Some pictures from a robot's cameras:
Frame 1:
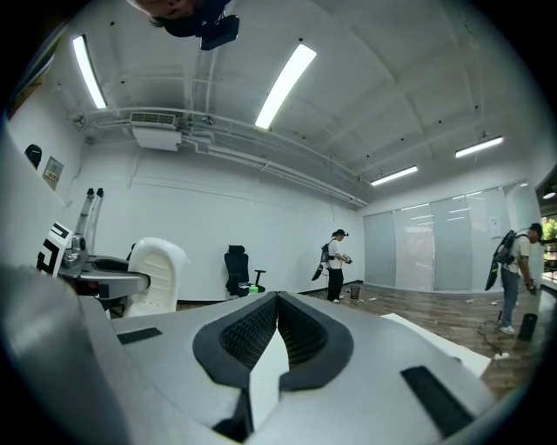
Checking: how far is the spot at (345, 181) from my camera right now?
3.90 m
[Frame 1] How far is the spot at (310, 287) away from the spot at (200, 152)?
3.80 m
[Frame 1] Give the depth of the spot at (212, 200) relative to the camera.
2.32 m
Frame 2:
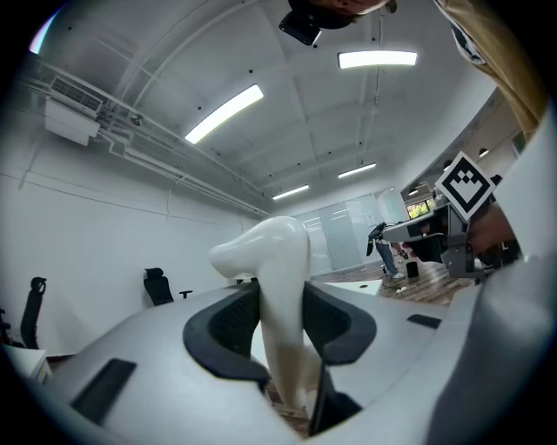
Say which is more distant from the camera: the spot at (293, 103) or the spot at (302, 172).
The spot at (302, 172)
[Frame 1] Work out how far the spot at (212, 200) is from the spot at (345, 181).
3.90 m
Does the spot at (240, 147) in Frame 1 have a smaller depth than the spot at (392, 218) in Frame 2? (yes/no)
Yes
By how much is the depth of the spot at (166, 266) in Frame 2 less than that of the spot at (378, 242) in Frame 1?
1.82 m
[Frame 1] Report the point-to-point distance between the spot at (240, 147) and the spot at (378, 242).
4.68 m
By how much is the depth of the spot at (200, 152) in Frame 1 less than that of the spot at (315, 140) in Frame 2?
1.32 m
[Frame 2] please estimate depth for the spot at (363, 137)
3.20 m
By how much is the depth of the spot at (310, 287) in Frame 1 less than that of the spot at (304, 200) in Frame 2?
1.98 m
